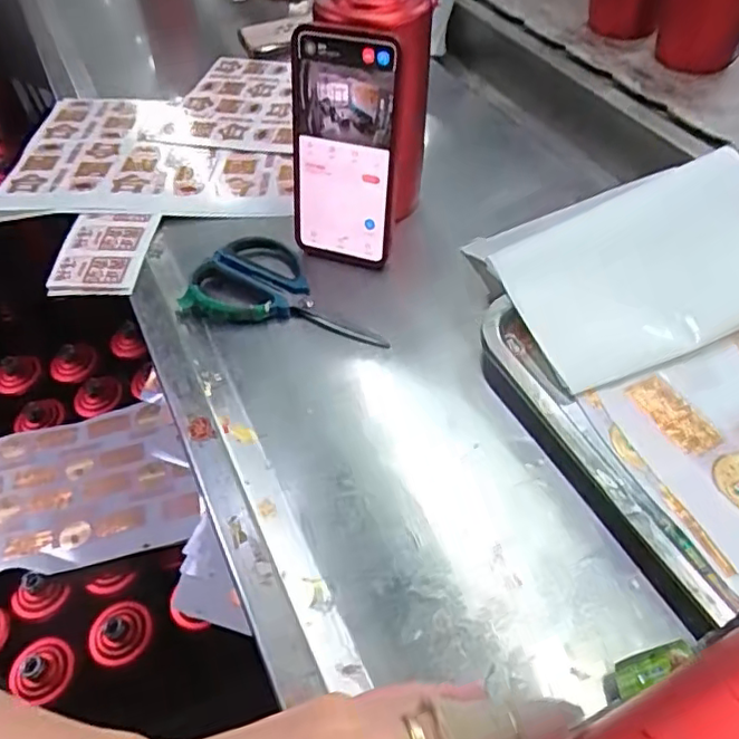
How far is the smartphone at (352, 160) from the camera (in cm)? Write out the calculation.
Opposite edges: (345, 32), (335, 259)
Actual span parallel to the image plane ≈ 16.8 cm
Span in pixels = √((345 − 335)² + (259 − 32)²) = 227 px
Focal length ≈ 650 px
Distance from the camera = focal length × actual span / span in pixels = 650 × 16.8 / 227 = 48.1 cm
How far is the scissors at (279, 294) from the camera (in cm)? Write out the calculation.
Opposite edges: (178, 308), (386, 341)
Actual span parallel to the image plane ≈ 16.2 cm
Span in pixels = √((386 − 178)² + (341 − 308)²) = 211 px
Distance from the camera = focal length × actual span / span in pixels = 650 × 16.2 / 211 = 49.9 cm
